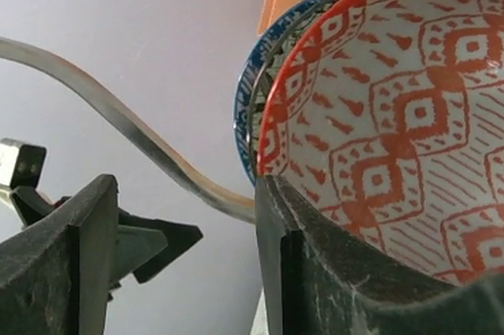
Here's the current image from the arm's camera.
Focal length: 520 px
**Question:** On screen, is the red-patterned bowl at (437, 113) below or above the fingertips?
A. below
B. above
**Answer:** B.

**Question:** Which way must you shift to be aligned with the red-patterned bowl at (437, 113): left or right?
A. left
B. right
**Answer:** B.

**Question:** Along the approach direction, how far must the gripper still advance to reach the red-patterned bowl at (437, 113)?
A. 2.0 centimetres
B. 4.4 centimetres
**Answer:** B.

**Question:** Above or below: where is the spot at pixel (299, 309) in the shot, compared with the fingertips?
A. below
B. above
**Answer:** A.

